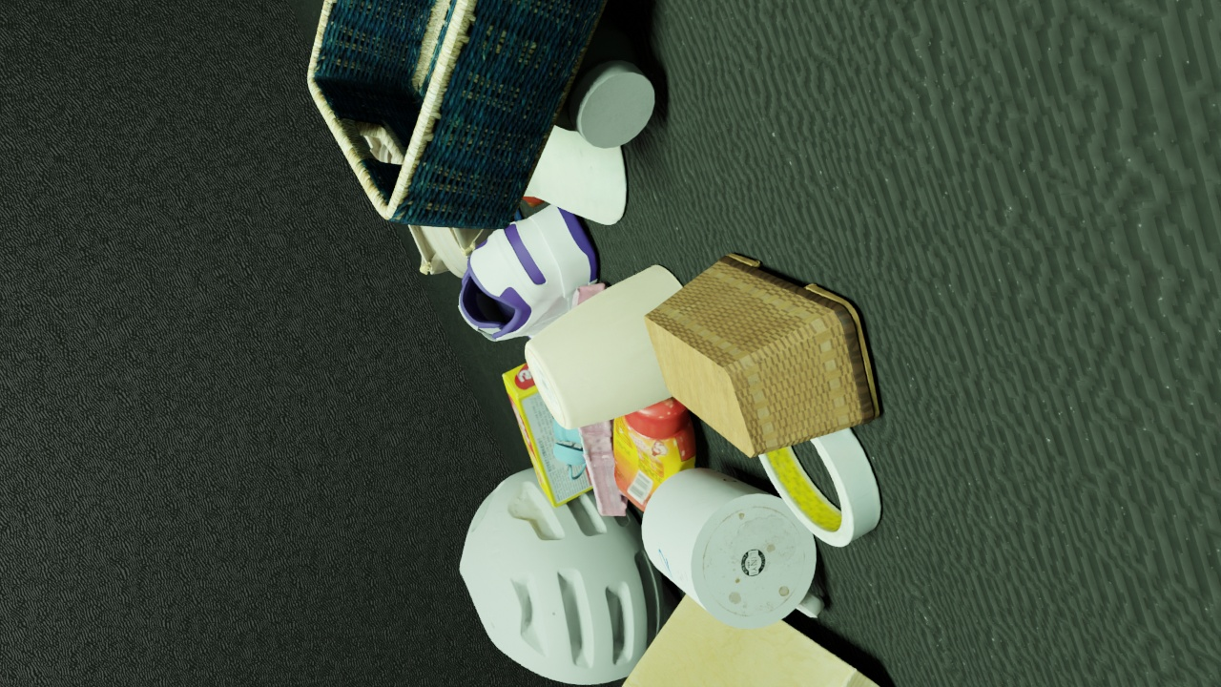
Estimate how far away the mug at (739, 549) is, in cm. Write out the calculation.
Opposite edges: (645, 548), (817, 549)
Real span ≈ 11.4 cm
Span in pixels = √((817 − 645)² + (549 − 548)²) = 172 px
Focal length ≈ 880 px
Distance = focal length × real span / span in pixels = 880 × 11.4 / 172 = 58.3 cm
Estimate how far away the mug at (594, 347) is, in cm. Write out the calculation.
Opposite edges: (526, 362), (682, 285)
Real span ≈ 11.7 cm
Span in pixels = √((682 − 526)² + (362 − 285)²) = 174 px
Distance = focal length × real span / span in pixels = 880 × 11.7 / 174 = 59.2 cm
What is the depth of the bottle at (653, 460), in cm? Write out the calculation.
Opposite edges: (643, 408), (643, 510)
Real span ≈ 7.8 cm
Span in pixels = 510 − 408 = 102 px
Distance = focal length × real span / span in pixels = 880 × 7.8 / 102 = 67.3 cm
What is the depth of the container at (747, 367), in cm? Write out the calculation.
Opposite edges: (664, 379), (860, 319)
Real span ≈ 9.9 cm
Span in pixels = √((860 − 664)² + (379 − 319)²) = 205 px
Distance = focal length × real span / span in pixels = 880 × 9.9 / 205 = 42.5 cm
